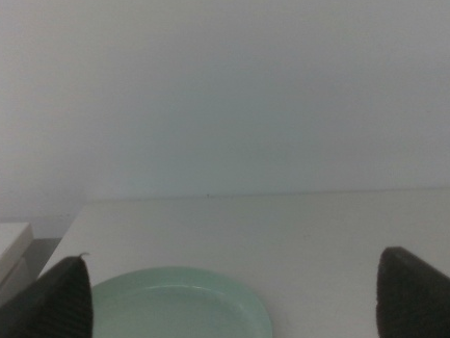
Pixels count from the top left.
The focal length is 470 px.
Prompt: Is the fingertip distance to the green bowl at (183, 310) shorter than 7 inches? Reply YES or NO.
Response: NO

